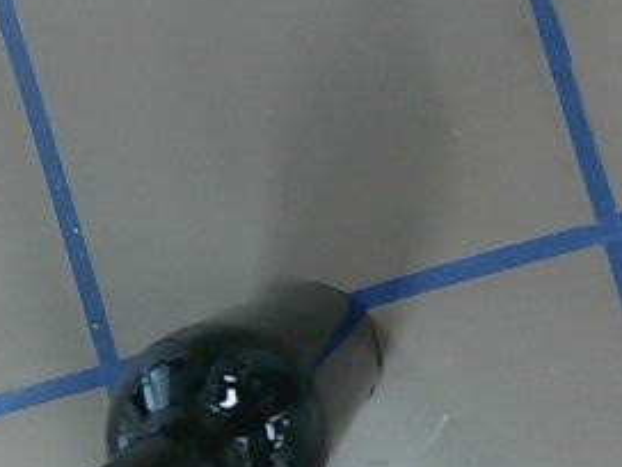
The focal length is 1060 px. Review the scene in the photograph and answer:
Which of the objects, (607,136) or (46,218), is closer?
(607,136)

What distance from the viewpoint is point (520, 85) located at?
462mm

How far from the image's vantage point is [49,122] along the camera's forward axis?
20.10 inches

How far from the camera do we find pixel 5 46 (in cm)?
51.2

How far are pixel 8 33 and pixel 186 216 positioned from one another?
0.12 m

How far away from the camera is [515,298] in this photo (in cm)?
47.0

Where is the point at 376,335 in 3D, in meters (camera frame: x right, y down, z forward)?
(0.030, 0.046, 0.484)

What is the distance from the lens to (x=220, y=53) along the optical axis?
490 millimetres

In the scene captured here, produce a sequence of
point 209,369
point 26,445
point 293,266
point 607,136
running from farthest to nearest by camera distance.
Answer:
point 26,445 → point 293,266 → point 607,136 → point 209,369

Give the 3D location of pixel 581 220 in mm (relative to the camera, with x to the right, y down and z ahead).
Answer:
(119, -6, 461)

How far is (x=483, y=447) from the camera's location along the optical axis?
478mm

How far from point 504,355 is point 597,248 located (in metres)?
0.06

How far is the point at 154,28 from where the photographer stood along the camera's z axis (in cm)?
49.6

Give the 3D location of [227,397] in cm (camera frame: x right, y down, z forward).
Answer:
(-2.5, 4.9, 32.1)

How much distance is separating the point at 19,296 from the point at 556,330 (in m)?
0.26

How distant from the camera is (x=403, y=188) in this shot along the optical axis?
0.48 meters

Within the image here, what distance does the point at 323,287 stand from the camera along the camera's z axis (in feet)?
1.58

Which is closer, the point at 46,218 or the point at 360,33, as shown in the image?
the point at 360,33

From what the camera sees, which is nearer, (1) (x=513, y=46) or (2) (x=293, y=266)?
(1) (x=513, y=46)

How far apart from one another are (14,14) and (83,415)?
7.71 inches

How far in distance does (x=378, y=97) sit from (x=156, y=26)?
4.36 inches

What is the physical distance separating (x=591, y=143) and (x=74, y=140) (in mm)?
241

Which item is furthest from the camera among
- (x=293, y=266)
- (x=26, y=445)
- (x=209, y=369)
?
(x=26, y=445)
